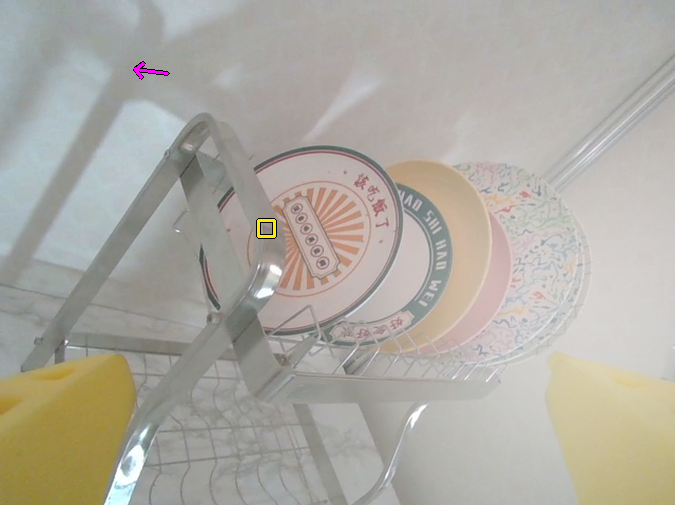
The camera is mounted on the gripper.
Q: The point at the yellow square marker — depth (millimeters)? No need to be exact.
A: 254 millimetres.
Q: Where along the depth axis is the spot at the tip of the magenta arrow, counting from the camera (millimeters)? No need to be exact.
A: 429 millimetres.
